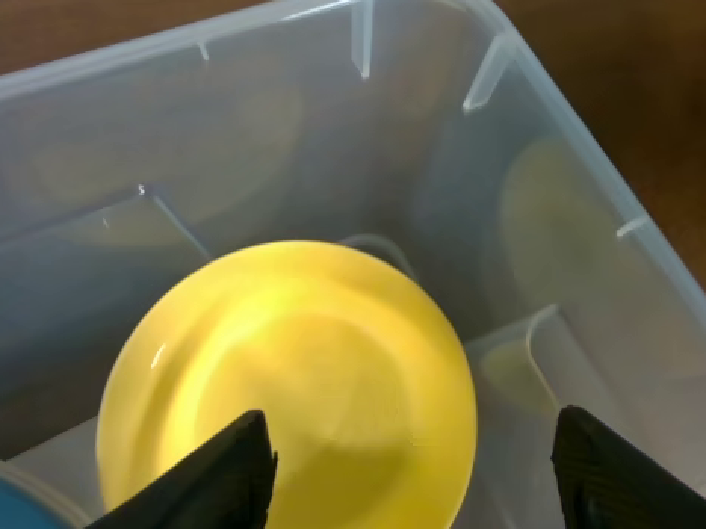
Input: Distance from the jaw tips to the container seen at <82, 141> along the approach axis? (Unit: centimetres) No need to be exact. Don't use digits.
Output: Five centimetres.
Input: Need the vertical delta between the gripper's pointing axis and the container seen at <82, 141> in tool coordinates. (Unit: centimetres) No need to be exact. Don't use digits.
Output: Up five centimetres.
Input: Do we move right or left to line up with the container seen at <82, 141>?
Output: Left.
